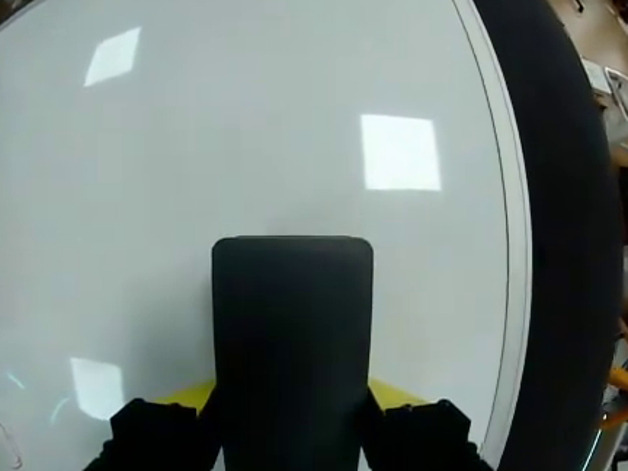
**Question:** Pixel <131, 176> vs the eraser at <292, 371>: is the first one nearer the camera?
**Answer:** no

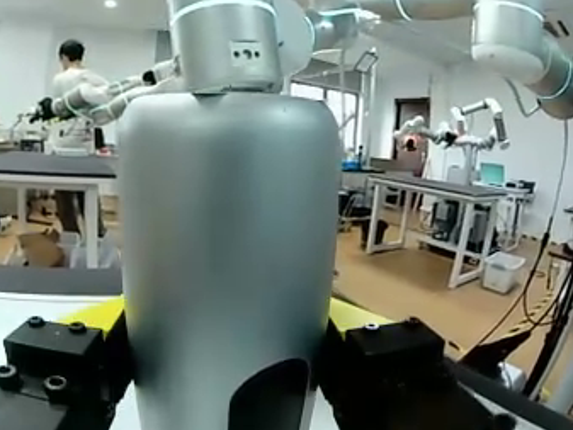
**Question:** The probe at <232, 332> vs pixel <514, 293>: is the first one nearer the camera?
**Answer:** yes

